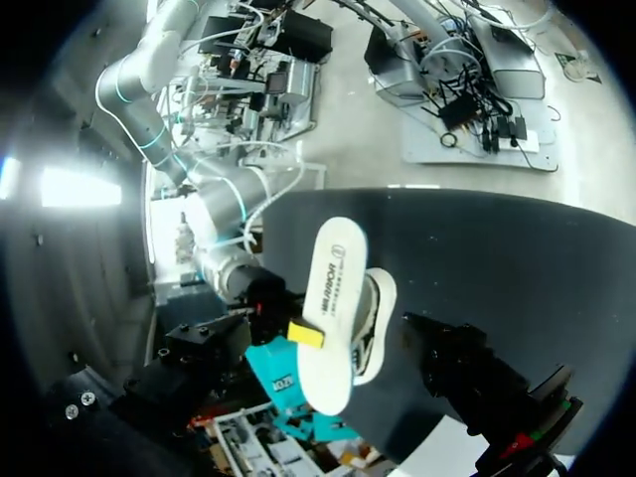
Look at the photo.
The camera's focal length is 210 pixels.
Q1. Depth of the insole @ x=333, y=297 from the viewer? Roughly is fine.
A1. approximately 20 centimetres

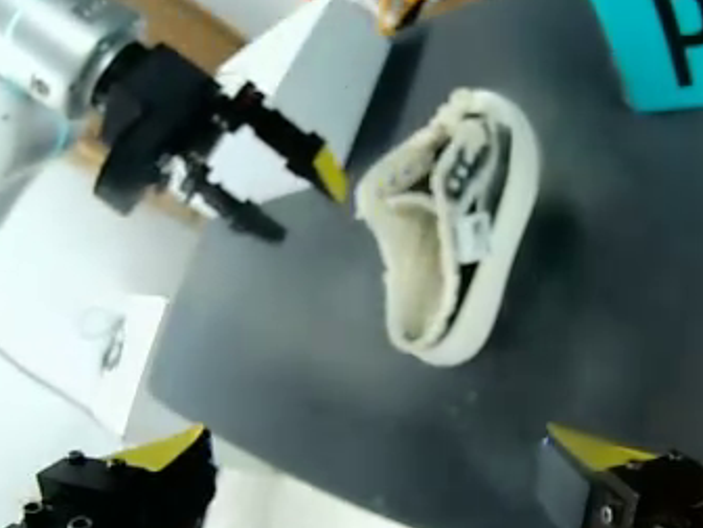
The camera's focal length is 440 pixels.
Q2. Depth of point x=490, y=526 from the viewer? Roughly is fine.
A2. approximately 26 centimetres

